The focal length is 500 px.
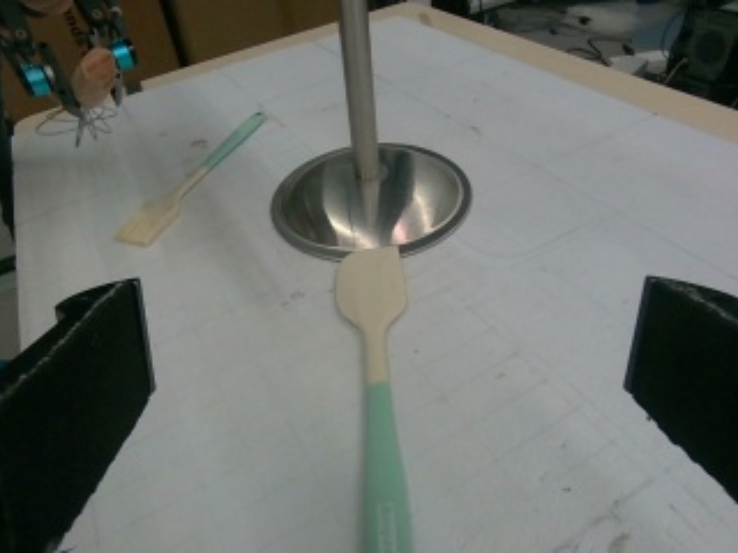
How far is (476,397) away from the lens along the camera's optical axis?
0.243 m

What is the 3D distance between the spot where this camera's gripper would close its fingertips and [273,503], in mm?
139

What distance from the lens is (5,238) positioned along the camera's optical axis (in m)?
1.368

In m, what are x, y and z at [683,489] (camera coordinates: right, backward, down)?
(0.124, -0.206, 0.084)

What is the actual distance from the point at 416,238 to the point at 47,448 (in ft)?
0.930

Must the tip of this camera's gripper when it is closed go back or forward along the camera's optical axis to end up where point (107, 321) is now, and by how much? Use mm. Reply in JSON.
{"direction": "back", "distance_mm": 40}

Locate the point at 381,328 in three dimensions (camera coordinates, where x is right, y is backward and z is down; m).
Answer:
(0.006, -0.275, 0.028)

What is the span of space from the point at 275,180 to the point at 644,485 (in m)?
0.313

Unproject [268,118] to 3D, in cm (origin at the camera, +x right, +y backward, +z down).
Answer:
(-9.9, -48.6, -15.6)

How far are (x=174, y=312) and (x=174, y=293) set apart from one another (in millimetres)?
18

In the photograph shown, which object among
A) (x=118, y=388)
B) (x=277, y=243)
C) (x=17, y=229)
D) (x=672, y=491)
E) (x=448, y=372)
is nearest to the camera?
(x=118, y=388)

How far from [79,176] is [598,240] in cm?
42.7

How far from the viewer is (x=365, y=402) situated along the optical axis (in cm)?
24.5

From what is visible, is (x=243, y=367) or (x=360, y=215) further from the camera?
(x=360, y=215)

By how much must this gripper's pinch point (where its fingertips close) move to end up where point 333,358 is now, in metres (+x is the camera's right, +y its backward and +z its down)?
(-0.020, -0.153, 0.035)

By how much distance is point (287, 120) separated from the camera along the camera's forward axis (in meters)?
0.477

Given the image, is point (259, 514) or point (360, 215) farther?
point (360, 215)

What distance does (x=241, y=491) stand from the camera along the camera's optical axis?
21.6cm

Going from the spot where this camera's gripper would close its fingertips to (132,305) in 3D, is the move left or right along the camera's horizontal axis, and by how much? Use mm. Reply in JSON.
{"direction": "left", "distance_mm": 40}

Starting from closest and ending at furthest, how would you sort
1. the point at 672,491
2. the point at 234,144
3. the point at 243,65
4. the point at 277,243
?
the point at 672,491 → the point at 277,243 → the point at 234,144 → the point at 243,65

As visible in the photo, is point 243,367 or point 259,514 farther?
point 243,367

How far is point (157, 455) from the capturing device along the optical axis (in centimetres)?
23.1

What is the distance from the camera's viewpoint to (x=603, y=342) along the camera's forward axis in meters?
0.261

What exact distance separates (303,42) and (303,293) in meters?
0.458

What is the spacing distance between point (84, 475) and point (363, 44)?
0.933 ft

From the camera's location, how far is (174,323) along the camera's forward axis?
0.294 meters

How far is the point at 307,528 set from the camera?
8.00 inches
